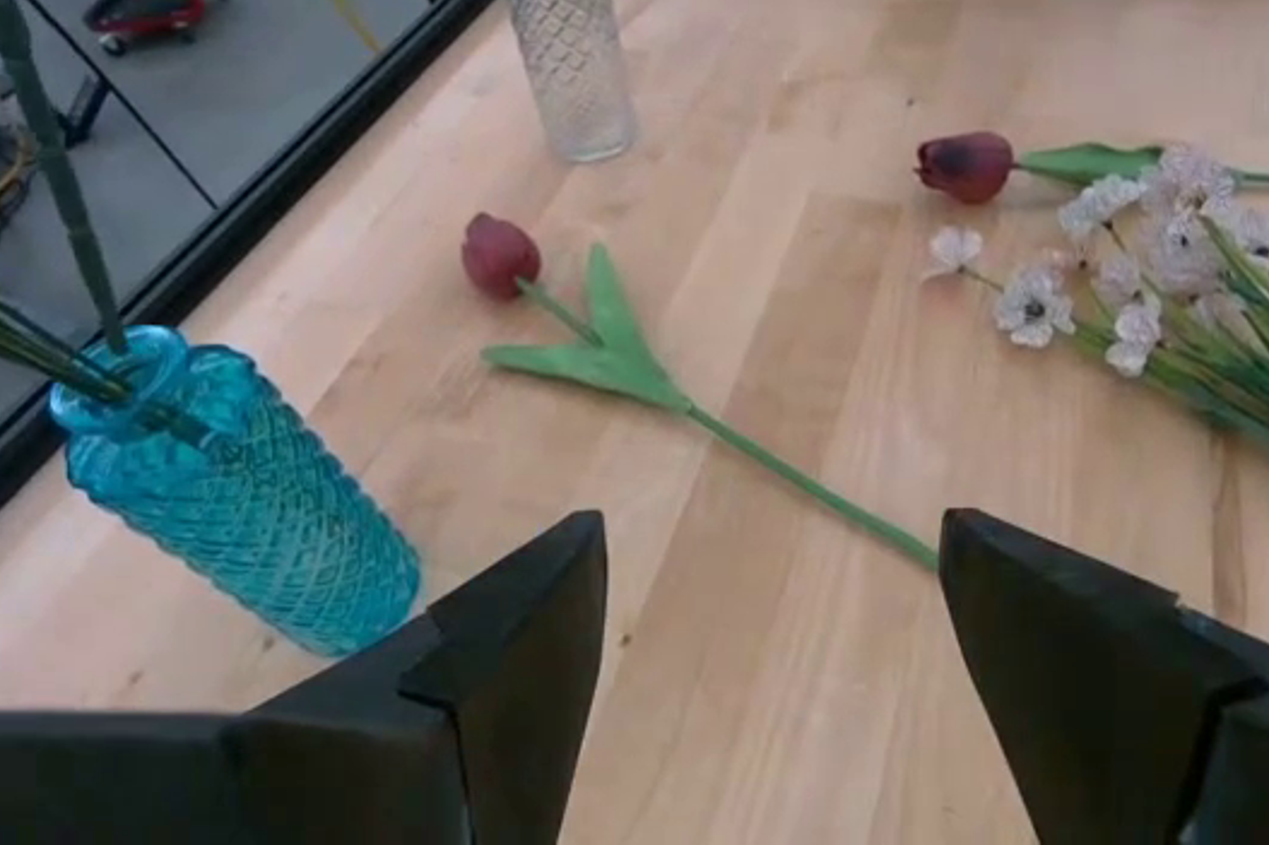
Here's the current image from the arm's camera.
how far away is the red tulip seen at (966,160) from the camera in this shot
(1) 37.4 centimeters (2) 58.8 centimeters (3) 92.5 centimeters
(1) 37.4 centimeters
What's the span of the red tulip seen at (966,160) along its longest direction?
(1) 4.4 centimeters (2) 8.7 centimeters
(1) 4.4 centimeters
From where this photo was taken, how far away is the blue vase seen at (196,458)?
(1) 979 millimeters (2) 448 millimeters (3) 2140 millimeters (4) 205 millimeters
(4) 205 millimeters
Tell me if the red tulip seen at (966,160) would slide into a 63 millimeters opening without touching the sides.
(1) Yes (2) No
(1) Yes
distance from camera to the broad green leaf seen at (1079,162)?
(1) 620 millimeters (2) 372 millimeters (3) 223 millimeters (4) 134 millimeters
(2) 372 millimeters
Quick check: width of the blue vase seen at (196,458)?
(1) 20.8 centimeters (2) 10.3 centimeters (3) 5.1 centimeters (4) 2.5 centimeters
(3) 5.1 centimeters
